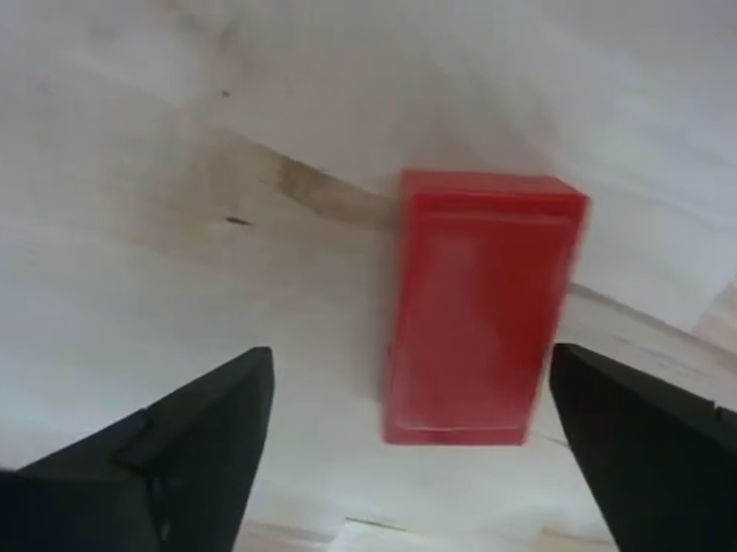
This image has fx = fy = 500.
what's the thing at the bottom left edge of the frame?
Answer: a black gripper finger
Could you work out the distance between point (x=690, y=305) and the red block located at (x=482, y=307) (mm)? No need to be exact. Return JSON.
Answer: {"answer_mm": 70}
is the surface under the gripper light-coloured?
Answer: yes, it's pale
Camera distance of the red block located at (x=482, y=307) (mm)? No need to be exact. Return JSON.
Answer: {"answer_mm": 105}
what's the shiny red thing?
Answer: It's a red rectangular block.
